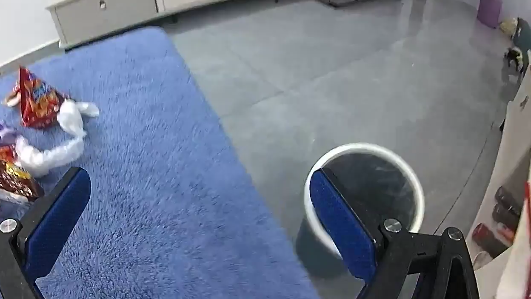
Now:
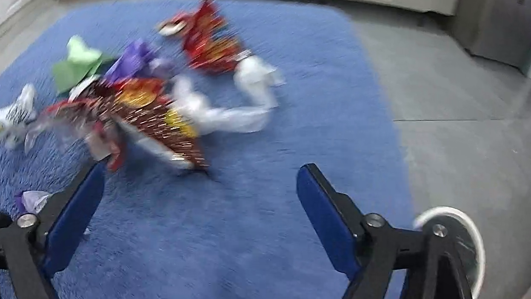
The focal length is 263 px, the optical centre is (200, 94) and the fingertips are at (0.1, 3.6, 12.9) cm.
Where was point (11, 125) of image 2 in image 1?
out of view
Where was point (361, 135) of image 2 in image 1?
[170, 128]
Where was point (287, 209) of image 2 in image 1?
[114, 210]
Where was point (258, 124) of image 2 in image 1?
[77, 153]
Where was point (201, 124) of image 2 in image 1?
[35, 169]
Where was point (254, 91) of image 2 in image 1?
[68, 128]
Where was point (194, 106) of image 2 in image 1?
[27, 156]
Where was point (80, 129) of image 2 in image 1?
out of view
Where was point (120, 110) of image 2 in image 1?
out of view
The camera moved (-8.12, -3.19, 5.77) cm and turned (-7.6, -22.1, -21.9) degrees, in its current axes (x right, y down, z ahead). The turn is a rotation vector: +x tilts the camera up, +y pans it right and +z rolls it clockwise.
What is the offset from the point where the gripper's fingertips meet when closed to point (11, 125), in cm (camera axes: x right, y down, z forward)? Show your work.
In image 1: out of view, so can't triangulate
Depth by eye ~ 21.5 cm
Right of the camera ~ -19.2 cm
Down from the camera ~ 3.1 cm
From the fingertips = (right, down, depth) - fingertips = (-19.2, 3.1, 21.5) - (0.1, 3.6, 12.9) = (-19.3, -0.5, 8.6) cm
Would the fingertips close on that exact spot? no
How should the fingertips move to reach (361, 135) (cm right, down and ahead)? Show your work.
In image 1: (170, 128)
Lens distortion: too large to triangulate
Depth by eye ~ 20.7 cm
Right of the camera ~ 14.9 cm
Down from the camera ~ 3.7 cm
From the fingertips = (right, down, depth) - fingertips = (14.9, 3.7, 20.7) - (0.1, 3.6, 12.9) = (14.8, 0.1, 7.8) cm
Would the fingertips close on that exact spot? no
